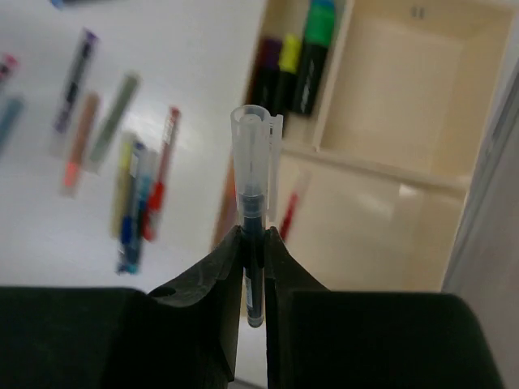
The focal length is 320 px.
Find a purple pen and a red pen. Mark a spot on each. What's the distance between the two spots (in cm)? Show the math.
Purple pen: pixel (83, 54), depth ≈ 34.3 cm
Red pen: pixel (156, 200), depth ≈ 35.1 cm
Offset across the image ≈ 17.7 cm
Depth offset = 35.1 − 34.3 = 0.8 cm
Distance = √(offset across the image² + depth offset²) = √(17.7² + 0.8²) = 17.7 cm
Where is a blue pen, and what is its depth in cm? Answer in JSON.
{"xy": [15, 104], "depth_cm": 34.3}
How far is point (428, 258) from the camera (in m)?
0.329
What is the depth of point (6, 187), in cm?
35.0
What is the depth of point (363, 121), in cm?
35.4
